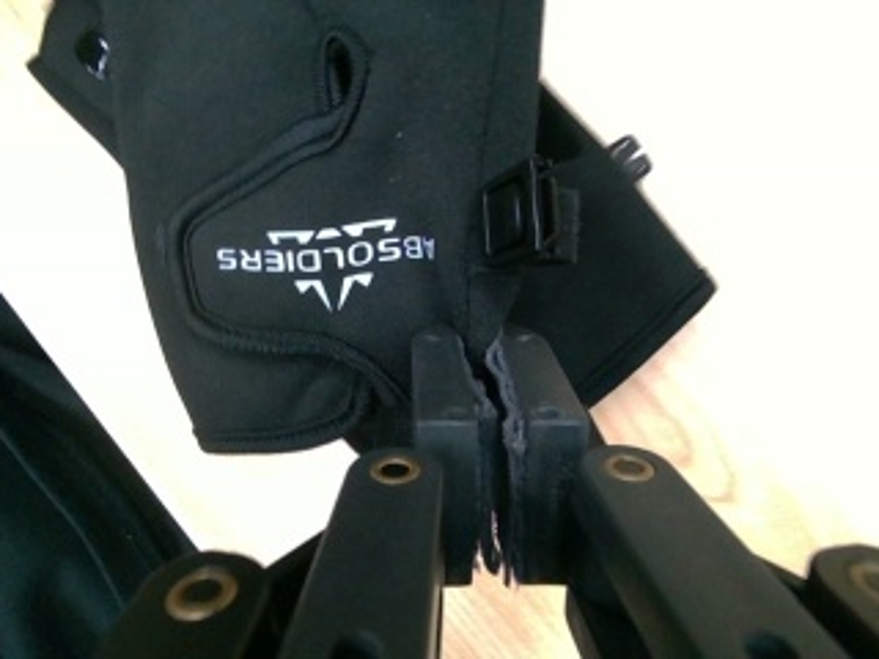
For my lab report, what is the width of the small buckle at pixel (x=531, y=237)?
Around 1.3 centimeters
